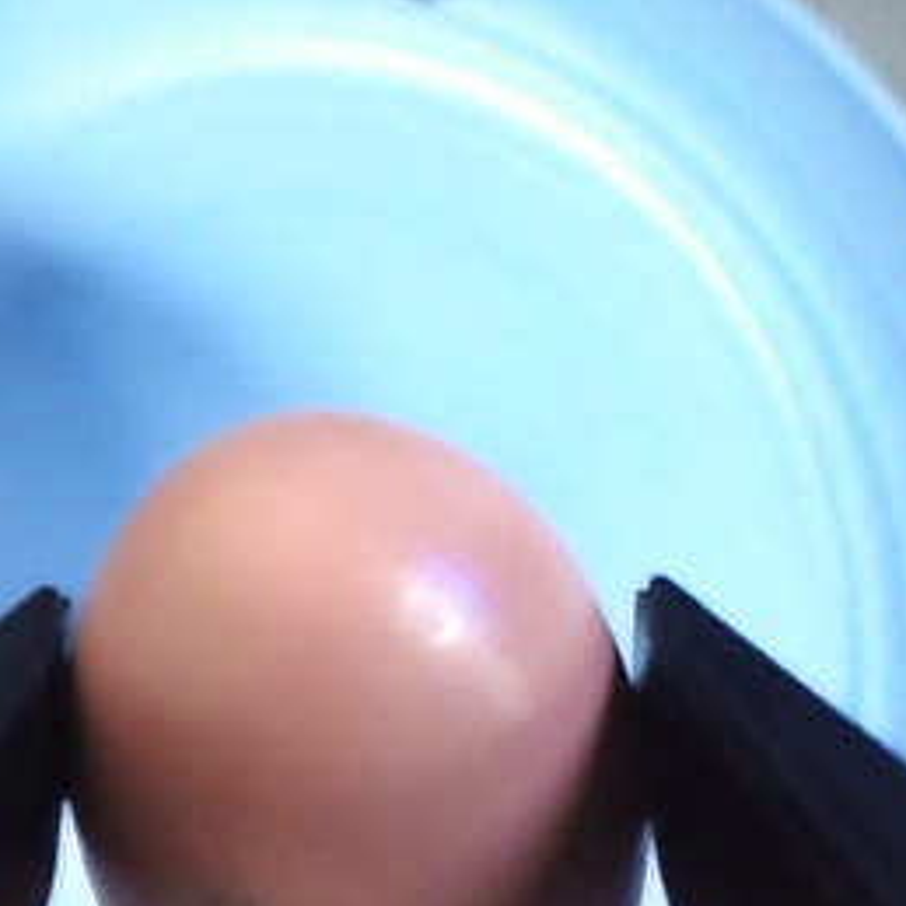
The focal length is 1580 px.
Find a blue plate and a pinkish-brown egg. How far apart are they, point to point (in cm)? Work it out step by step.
Blue plate: pixel (47, 166), depth ≈ 21.9 cm
Pinkish-brown egg: pixel (358, 813), depth ≈ 9.6 cm
Difference in the image plane ≈ 6.3 cm
Depth difference = 21.9 - 9.6 = 12.3 cm
Straight-line distance = √(difference in the image plane² + depth difference²) = √(6.3² + 12.3²) = 13.8 cm
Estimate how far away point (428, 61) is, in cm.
23.3
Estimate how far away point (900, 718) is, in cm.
23.2
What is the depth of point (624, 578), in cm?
23.2
